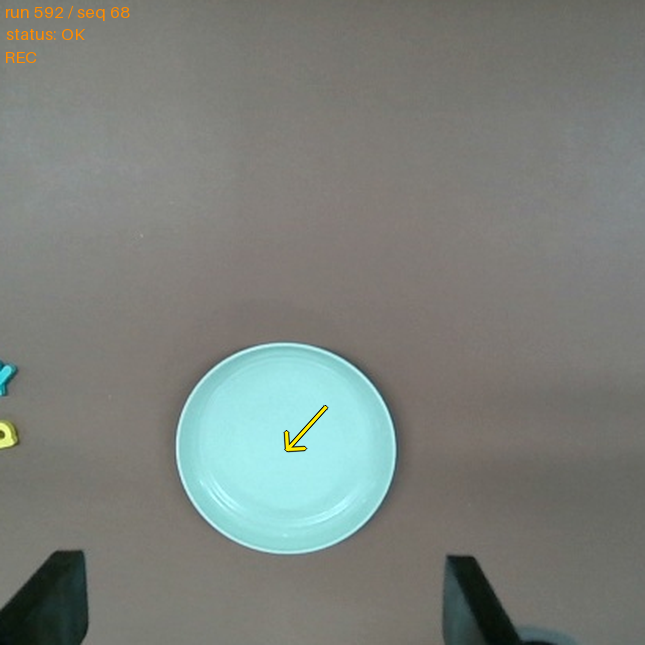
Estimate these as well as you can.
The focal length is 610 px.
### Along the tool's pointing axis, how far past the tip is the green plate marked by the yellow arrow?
about 0.396 m

